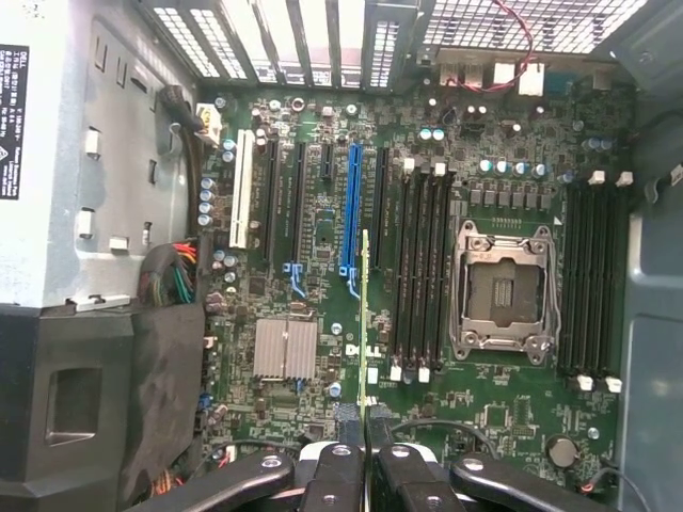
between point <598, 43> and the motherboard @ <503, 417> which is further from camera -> motherboard @ <503, 417>
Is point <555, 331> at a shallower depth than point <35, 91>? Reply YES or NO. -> NO
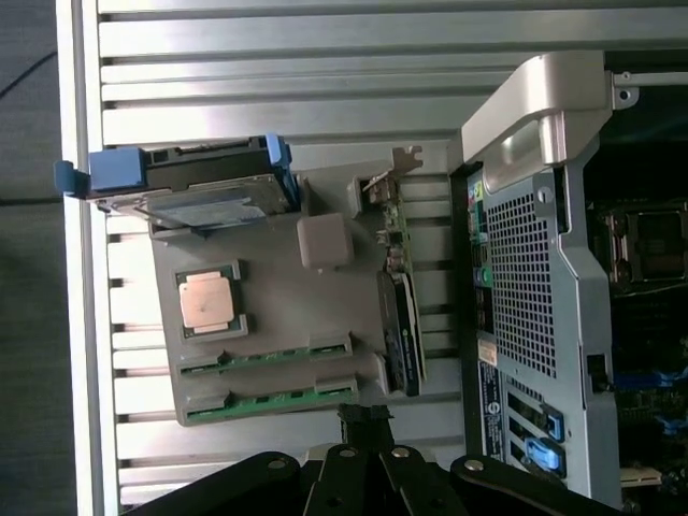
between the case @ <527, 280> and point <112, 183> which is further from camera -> case @ <527, 280>
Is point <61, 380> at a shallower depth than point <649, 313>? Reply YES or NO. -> NO
